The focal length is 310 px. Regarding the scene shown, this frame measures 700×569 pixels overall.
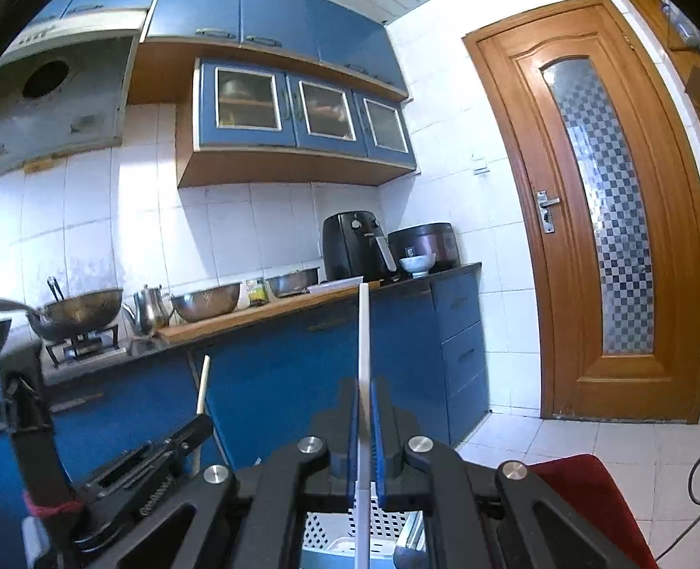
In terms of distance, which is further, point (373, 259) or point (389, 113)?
point (389, 113)

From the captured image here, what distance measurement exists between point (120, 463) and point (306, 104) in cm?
126.6

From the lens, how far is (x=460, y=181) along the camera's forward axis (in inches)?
54.11

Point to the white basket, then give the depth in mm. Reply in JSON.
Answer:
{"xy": [330, 535], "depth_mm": 250}

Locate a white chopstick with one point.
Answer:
[362, 345]

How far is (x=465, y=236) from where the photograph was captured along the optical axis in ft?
4.614

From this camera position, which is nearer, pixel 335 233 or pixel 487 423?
pixel 335 233

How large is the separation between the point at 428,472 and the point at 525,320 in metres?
1.419

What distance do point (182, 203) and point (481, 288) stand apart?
1372mm

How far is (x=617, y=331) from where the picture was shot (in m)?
0.906

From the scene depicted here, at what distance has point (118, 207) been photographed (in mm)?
864

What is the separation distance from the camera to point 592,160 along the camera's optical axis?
883 mm

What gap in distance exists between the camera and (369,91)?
1.336 metres

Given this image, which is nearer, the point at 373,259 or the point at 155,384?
the point at 155,384

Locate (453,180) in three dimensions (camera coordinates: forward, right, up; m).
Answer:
(1.400, 0.505, 0.521)

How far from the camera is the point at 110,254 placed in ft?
2.752

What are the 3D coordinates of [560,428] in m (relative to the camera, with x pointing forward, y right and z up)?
(1.048, 0.970, -0.645)

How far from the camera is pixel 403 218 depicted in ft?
5.463

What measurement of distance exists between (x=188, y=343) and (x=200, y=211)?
732mm
